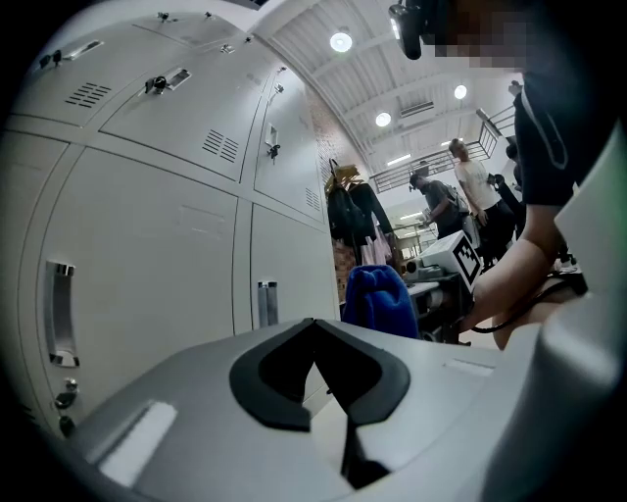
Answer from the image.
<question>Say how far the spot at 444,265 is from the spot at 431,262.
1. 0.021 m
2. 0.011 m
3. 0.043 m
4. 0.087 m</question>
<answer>1</answer>
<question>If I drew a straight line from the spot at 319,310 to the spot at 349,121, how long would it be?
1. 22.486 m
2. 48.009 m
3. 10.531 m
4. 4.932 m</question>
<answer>4</answer>
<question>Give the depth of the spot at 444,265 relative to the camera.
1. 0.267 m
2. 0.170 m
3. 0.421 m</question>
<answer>2</answer>
